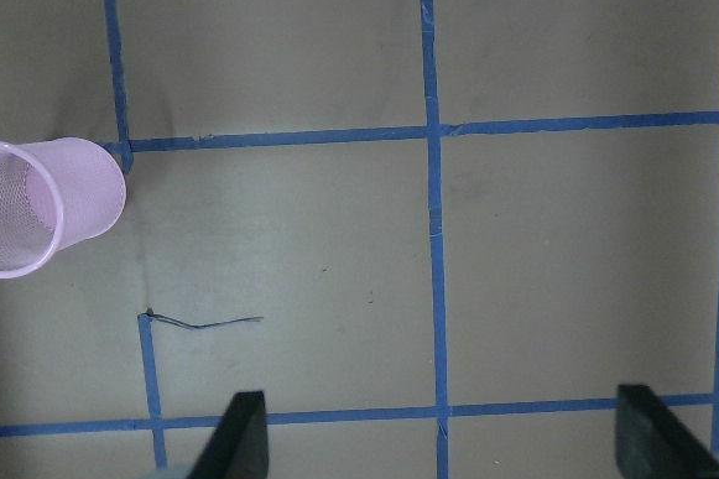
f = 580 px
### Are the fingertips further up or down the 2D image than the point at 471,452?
up

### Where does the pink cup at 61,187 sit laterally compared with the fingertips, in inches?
9in to the left

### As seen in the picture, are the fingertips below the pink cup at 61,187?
yes

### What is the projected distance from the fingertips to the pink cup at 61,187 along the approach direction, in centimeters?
22cm

